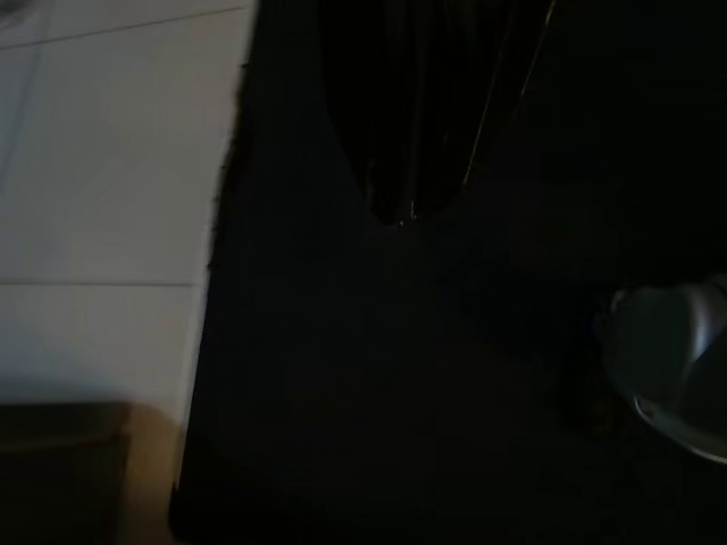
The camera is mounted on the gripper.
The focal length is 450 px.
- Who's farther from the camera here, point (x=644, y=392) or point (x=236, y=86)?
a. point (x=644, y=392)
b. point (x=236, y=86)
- b.
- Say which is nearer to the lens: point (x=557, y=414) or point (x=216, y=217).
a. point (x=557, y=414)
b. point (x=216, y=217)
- a.
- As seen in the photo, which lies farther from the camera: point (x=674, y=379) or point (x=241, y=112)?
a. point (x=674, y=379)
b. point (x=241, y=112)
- b.
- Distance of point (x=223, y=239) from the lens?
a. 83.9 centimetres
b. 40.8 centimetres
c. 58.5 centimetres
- c.
